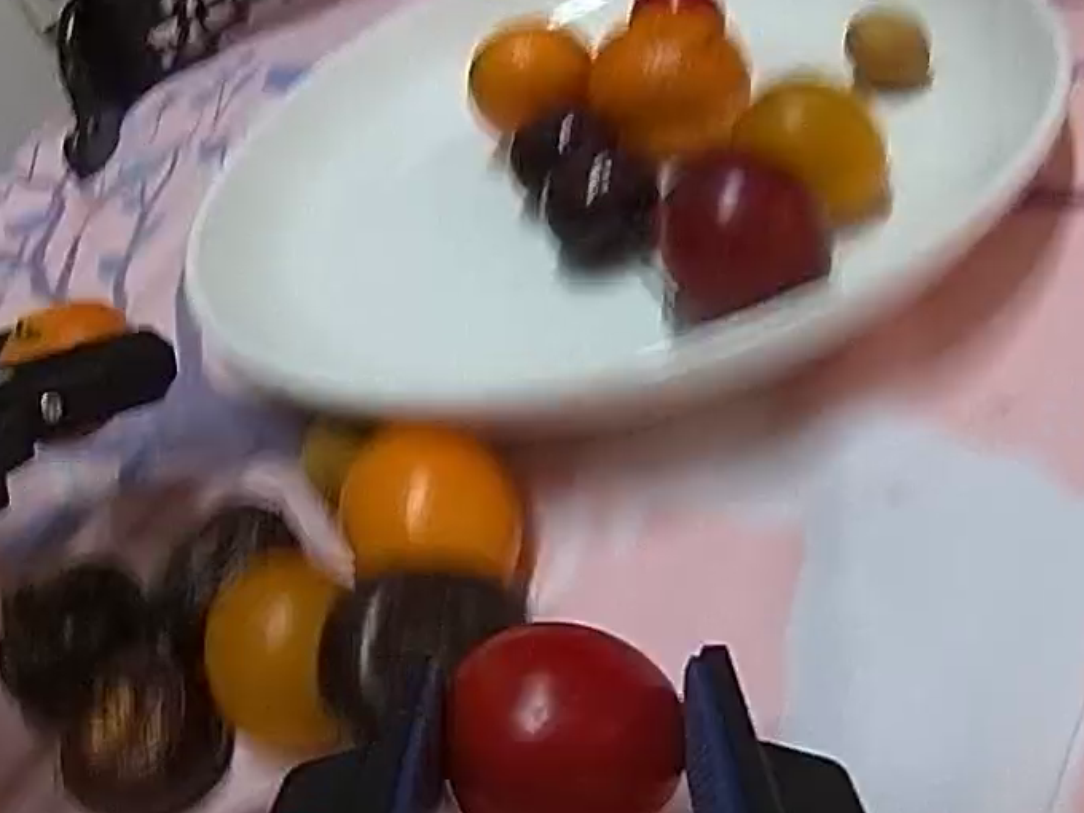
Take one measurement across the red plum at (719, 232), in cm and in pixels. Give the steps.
Actual span ≈ 3.4 cm
Edges: (658, 253), (815, 200)
Span in the image = √((815 − 658)² + (253 − 200)²) = 166 px
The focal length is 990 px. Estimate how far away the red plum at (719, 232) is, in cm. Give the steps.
Depth = focal length × actual span ÷ span in the image = 990 × 3.4 ÷ 166 = 20.3 cm
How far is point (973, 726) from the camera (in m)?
0.142
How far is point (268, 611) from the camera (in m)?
0.169
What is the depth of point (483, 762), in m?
0.115
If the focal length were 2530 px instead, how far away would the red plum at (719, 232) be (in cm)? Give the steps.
Depth = focal length × actual span ÷ span in the image = 2530 × 3.4 ÷ 166 = 51.8 cm
